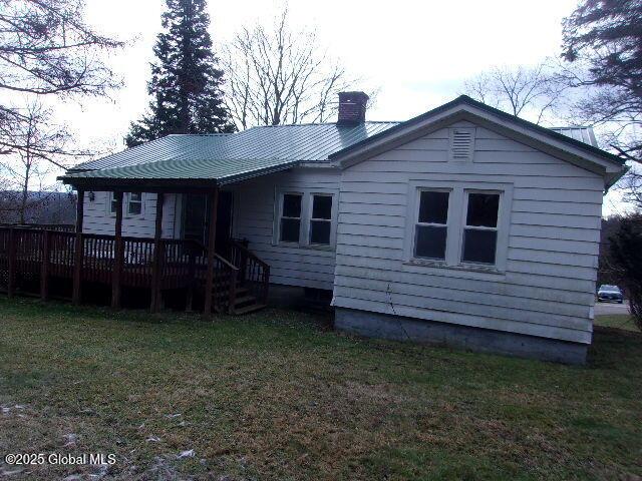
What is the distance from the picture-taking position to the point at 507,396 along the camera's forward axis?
6.05m

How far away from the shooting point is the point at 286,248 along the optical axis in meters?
12.3

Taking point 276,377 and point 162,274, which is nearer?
point 276,377

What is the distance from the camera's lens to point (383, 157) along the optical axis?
30.2 feet

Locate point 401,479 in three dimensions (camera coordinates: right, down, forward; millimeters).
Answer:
(631, 1868, 3859)

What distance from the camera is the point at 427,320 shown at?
8805 mm

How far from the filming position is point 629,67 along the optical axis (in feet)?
53.8

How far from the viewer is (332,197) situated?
38.5 feet

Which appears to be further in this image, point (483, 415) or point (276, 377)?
point (276, 377)

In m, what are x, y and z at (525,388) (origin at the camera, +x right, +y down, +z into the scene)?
(2.67, 1.93, 6.45)

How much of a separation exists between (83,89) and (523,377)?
11354 mm

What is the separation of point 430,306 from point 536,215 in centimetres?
232

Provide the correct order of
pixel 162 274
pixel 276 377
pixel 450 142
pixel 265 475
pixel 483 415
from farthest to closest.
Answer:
pixel 162 274, pixel 450 142, pixel 276 377, pixel 483 415, pixel 265 475

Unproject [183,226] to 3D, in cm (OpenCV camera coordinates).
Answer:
(-383, -38, 1372)

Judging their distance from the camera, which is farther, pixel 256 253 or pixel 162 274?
pixel 256 253

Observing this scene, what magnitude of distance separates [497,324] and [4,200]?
15.9 metres

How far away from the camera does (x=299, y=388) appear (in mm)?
5957

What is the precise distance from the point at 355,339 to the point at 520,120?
465cm

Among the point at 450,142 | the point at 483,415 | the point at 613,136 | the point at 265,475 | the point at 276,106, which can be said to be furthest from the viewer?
the point at 276,106

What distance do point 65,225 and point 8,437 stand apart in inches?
538

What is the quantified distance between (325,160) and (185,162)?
3.67 meters

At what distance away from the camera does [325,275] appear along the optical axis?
1176 centimetres

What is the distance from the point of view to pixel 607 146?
18297 millimetres
